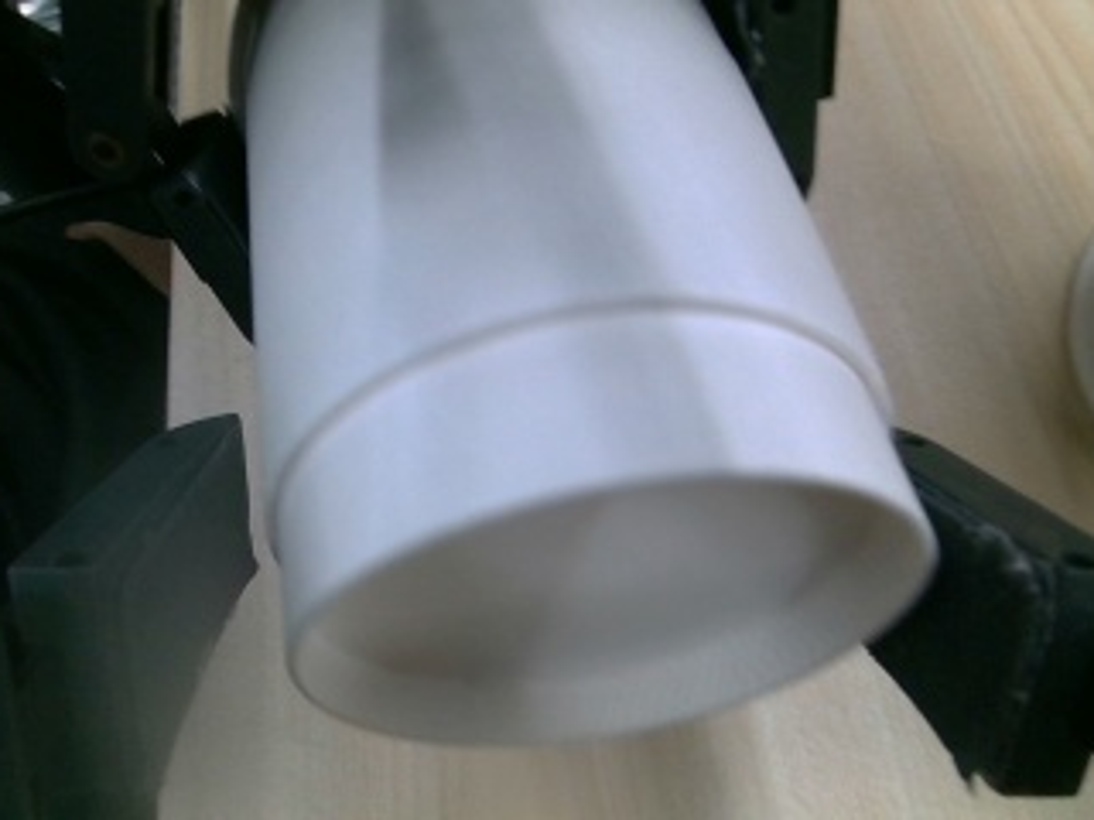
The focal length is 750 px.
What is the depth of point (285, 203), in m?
0.09
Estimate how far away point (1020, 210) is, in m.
0.17
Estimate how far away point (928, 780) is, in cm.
13.2
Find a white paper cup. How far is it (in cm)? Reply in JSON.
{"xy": [452, 350], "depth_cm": 6.7}
